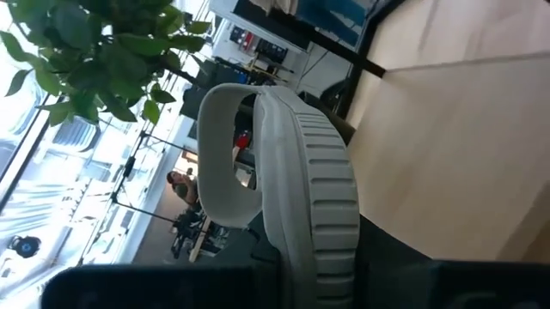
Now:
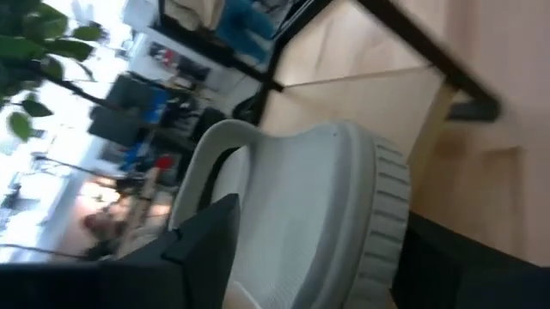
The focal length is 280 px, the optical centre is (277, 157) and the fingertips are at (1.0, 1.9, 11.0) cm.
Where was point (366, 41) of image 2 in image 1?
[488, 14]
